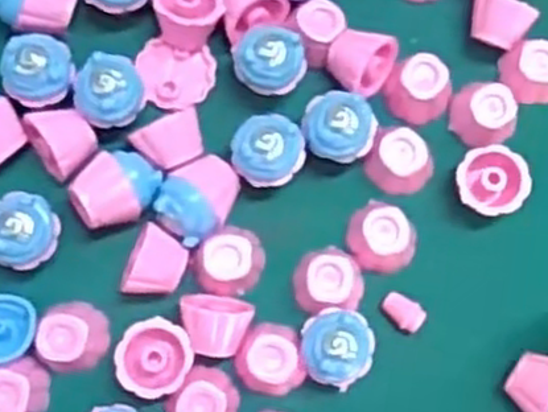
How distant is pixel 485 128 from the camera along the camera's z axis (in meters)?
0.28

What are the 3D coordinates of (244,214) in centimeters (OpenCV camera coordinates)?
(-0.8, 0.3, 28.3)

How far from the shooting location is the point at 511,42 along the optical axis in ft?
0.93

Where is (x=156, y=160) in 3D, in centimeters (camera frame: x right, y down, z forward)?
(-3.3, -1.3, 27.4)

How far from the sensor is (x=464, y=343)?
0.28 m

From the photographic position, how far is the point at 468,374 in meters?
0.28

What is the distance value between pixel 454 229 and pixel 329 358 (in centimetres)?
6.0

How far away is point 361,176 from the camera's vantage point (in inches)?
11.27

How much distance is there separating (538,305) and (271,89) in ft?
0.34

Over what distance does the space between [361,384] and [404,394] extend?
1.3 cm

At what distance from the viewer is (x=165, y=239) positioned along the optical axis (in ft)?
0.88

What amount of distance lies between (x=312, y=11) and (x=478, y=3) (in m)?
0.05

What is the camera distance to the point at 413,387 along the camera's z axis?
0.28 meters

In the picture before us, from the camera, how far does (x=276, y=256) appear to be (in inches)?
11.15

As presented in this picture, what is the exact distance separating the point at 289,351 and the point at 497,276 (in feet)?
0.23

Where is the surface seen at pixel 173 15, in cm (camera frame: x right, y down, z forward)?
(-2.9, -5.6, 28.0)

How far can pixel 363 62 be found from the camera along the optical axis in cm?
27.6
